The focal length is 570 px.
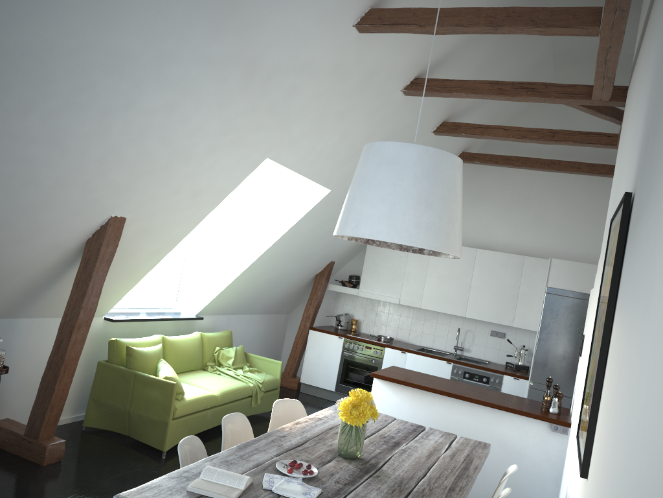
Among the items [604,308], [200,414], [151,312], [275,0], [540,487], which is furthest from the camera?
[151,312]

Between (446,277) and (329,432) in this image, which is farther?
(446,277)

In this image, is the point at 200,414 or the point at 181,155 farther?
the point at 200,414

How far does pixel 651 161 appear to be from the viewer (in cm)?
195

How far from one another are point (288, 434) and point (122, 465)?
1.83 meters

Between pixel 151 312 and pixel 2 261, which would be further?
pixel 151 312

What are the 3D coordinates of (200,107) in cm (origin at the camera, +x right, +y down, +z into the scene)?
(-87, -93, 380)

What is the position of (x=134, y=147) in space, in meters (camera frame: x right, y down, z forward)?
(-1.28, -0.66, 3.72)

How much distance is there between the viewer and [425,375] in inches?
220

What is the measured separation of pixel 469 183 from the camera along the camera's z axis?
26.5 ft

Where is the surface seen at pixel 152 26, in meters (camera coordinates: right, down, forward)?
(-0.95, -1.18, 3.05)

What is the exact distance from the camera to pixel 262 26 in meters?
3.55

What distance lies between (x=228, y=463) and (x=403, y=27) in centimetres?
299

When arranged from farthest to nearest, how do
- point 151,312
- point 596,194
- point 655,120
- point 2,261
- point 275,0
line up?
point 596,194 > point 151,312 > point 2,261 > point 275,0 > point 655,120

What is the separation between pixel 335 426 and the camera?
3684 mm

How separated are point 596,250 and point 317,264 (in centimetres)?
363

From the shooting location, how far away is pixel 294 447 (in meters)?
3.13

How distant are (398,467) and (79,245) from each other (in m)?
2.75

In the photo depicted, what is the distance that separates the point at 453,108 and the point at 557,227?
2.39 m

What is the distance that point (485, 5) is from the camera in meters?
4.99

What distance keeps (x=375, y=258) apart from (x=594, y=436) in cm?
571

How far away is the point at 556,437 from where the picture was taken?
4.58 meters

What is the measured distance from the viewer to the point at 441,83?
16.9 ft
